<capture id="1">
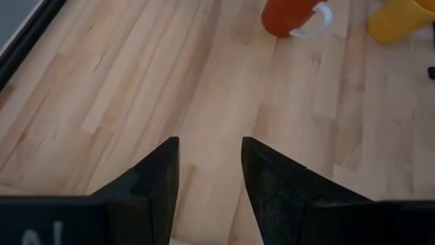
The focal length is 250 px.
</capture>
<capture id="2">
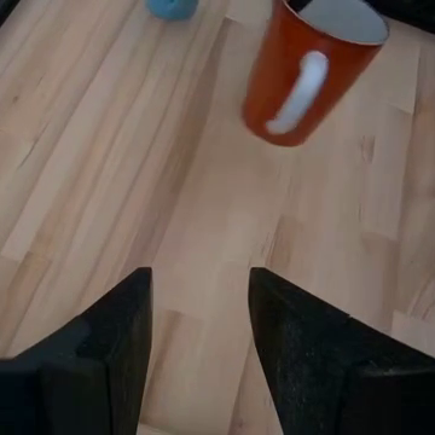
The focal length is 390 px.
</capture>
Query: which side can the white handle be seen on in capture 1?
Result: Right.
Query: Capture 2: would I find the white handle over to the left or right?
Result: Right.
